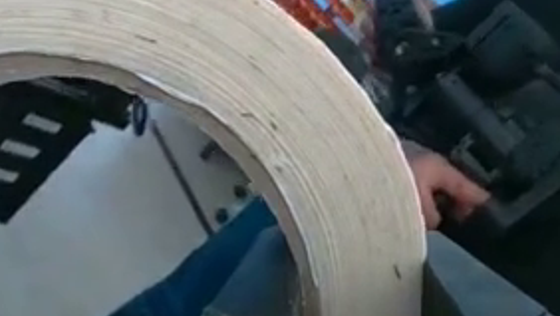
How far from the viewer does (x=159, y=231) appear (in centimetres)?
240.1

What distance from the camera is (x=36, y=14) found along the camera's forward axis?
0.089m

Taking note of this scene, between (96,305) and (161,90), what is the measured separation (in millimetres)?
1887

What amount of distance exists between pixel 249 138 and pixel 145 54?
18mm

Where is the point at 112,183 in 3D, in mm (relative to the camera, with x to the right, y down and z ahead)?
(-619, 95, 2402)

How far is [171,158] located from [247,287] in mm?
2894

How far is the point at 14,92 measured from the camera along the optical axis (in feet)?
2.307

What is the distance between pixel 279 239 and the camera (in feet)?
0.322

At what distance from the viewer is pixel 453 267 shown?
87 mm

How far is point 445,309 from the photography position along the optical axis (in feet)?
0.252

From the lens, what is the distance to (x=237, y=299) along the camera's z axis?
7.9 cm

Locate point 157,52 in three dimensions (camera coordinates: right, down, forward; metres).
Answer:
(-0.017, -0.015, 0.090)

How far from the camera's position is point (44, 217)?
1974mm

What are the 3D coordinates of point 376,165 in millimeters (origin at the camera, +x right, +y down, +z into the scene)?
(14, 1, 92)

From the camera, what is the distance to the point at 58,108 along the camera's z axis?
0.746 m
